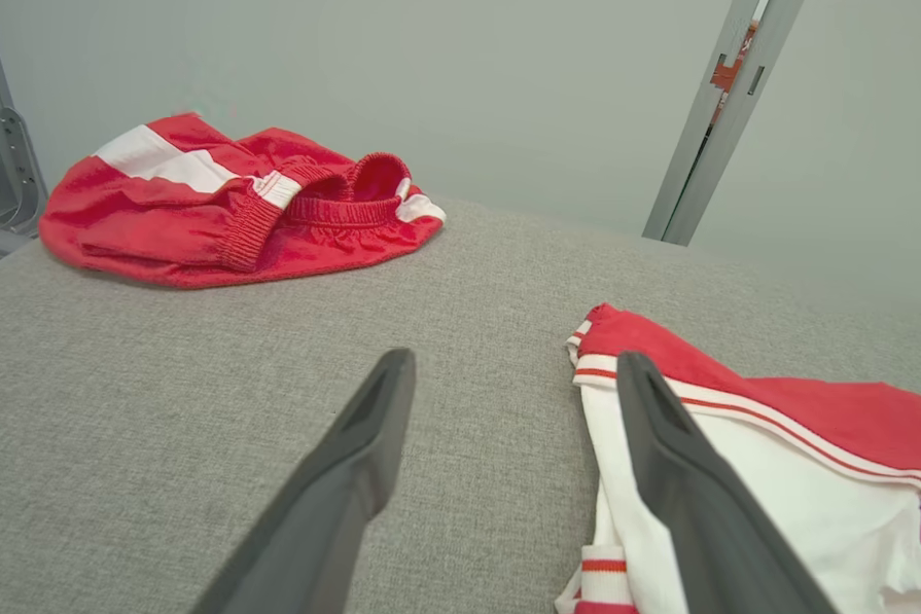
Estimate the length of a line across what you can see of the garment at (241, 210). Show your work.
Physical size ≈ 25.8 cm
Edge pixels: (62, 180), (424, 241)
Apparent size = √((424 - 62)² + (241 - 180)²) = 367 px
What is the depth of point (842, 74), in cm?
61.4
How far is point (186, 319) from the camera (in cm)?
25.5
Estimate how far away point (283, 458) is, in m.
0.204
